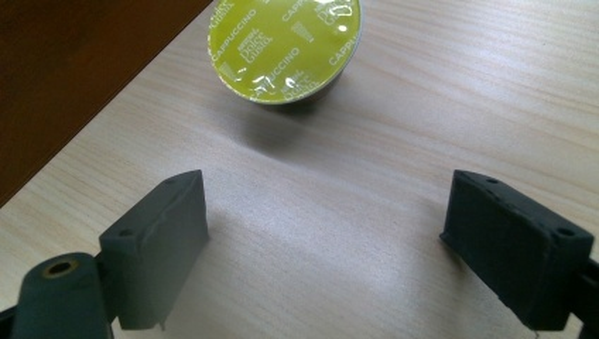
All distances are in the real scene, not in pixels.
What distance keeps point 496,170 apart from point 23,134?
16.8 centimetres

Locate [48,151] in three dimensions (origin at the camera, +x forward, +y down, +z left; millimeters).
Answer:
(114, -7, 93)

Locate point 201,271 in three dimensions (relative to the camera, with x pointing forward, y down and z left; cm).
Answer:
(9.6, 3.2, 3.1)

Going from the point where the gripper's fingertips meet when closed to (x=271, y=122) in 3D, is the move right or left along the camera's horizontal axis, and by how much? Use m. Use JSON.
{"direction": "left", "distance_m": 0.020}

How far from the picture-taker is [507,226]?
67 millimetres

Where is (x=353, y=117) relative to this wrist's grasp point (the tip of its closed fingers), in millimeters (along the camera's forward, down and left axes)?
(12, -29, -14)

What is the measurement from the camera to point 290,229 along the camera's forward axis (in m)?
0.103

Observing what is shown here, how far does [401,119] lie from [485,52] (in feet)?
0.194

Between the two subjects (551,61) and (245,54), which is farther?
(551,61)

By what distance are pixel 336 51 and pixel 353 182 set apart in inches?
1.78

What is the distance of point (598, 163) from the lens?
0.374 ft

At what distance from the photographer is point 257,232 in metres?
0.102

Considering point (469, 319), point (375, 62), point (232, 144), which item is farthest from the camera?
point (375, 62)

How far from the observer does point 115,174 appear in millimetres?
113

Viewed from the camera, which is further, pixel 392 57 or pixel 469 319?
pixel 392 57

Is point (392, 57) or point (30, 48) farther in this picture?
point (392, 57)

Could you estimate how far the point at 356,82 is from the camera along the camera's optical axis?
134 millimetres

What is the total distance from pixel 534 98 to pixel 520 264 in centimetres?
9.8

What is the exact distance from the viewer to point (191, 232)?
8.2cm

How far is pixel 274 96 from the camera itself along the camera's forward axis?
0.096m

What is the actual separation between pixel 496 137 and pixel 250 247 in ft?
0.337

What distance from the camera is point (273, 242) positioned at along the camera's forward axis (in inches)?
3.97

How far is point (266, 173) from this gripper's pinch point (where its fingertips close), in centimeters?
2.2

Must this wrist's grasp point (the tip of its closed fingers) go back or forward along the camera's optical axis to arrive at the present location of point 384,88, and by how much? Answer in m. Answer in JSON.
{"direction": "forward", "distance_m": 0.020}

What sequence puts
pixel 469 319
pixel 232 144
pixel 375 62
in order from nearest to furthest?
pixel 469 319 < pixel 232 144 < pixel 375 62

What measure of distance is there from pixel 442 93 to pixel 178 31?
12.7 cm

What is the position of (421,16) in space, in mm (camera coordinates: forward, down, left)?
(155, -78, -63)
